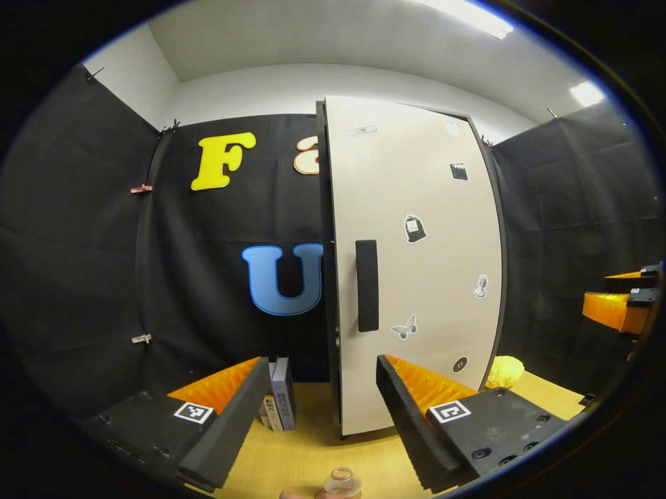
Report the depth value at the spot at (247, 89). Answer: 89.3 centimetres
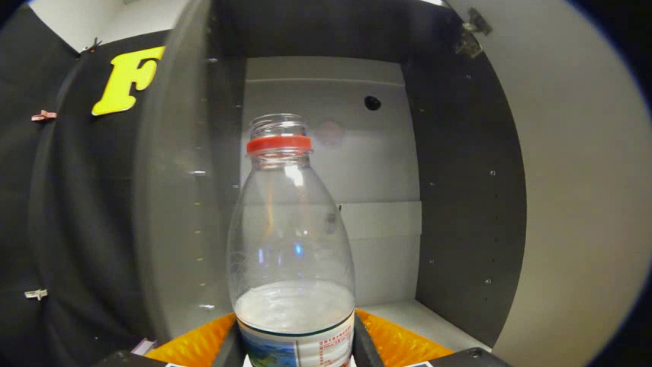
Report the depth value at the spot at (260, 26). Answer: 34.5 centimetres
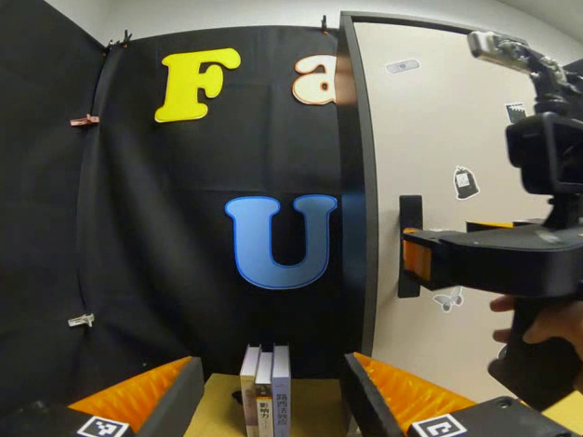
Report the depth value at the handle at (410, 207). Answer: 37.1 centimetres
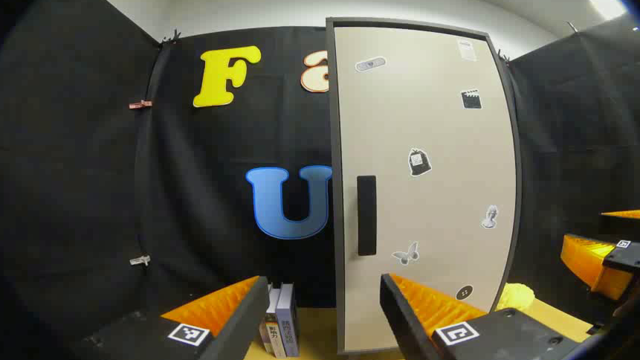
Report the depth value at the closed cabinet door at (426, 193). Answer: 37.7 centimetres
